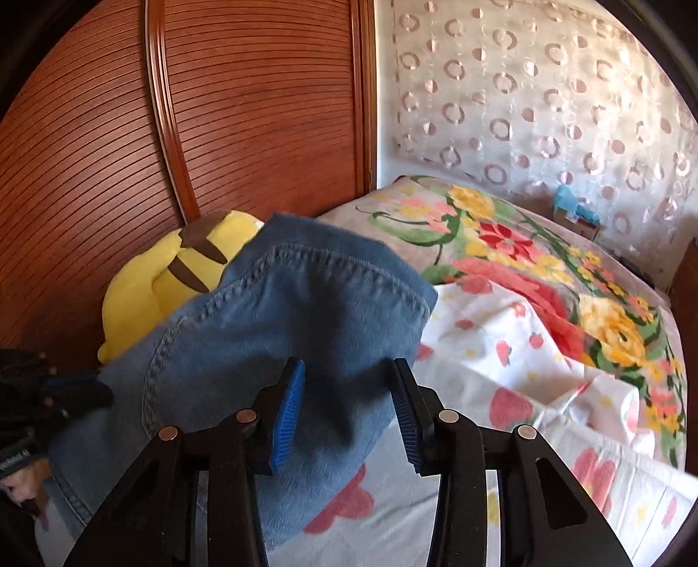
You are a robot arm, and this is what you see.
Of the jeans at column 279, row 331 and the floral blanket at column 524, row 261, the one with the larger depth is the floral blanket.
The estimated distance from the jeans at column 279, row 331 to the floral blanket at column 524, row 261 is 28.9 in.
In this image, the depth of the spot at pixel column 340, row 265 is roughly 6.0 in.
